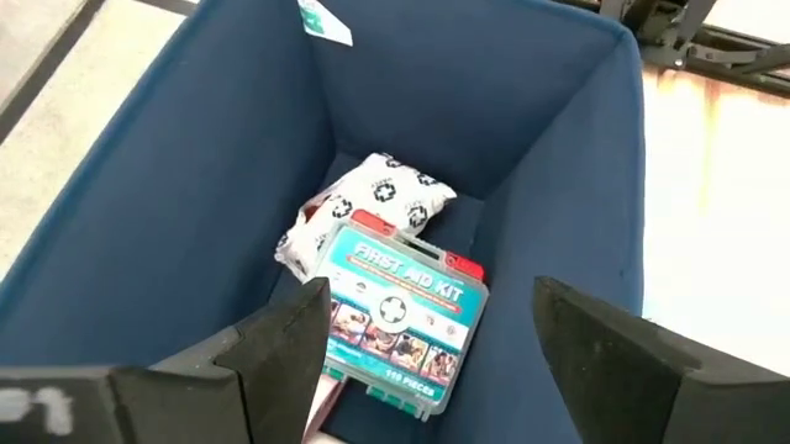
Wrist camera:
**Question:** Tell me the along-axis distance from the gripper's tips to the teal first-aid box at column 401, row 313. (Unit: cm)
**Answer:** 18.1 centimeters in the pointing direction.

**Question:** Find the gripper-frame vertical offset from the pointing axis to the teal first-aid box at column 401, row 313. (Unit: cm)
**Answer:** It's 12.1 centimeters down.

